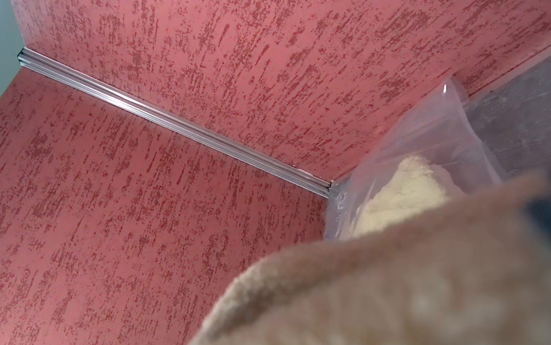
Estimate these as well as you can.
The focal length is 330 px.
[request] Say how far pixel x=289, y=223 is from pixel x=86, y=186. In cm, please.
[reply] 57.8 centimetres.
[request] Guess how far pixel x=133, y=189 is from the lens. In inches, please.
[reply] 33.1 inches.
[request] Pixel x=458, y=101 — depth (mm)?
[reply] 665 millimetres.
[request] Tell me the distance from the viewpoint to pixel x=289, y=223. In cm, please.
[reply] 102.1 centimetres.
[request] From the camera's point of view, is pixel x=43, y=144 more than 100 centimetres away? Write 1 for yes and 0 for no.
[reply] 0
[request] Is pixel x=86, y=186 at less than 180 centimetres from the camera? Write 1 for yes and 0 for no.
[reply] 1
